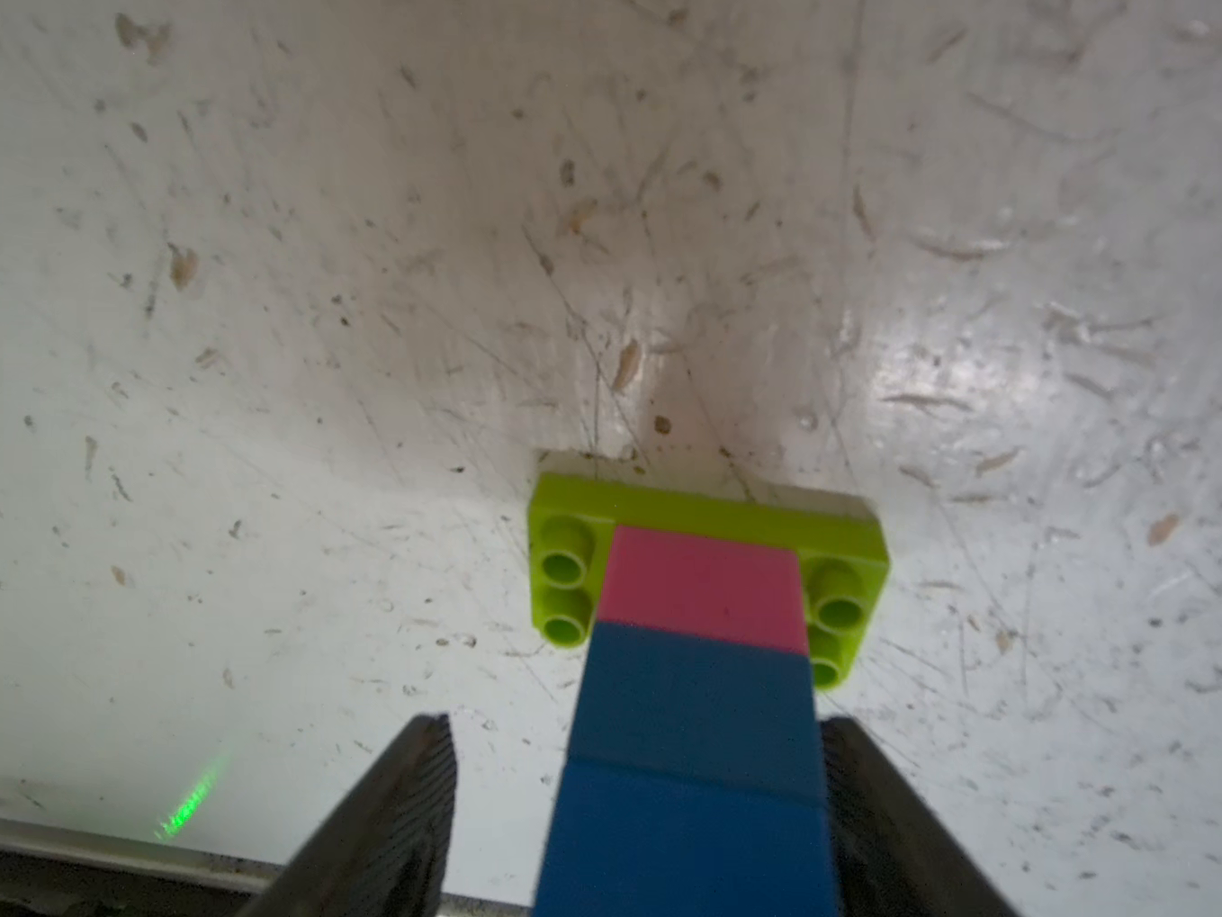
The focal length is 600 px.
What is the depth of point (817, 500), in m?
0.11
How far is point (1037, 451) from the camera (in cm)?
9.6
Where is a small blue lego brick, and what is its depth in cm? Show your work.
Position in the image: (681, 864)
Opposite edges: (546, 855), (831, 855)
Size in the image = 831 - 546 = 285 px
Physical size ≈ 3.2 cm
Depth = focal length · physical size / size in the image = 600 · 3.2 / 285 = 6.7 cm
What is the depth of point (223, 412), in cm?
11.7
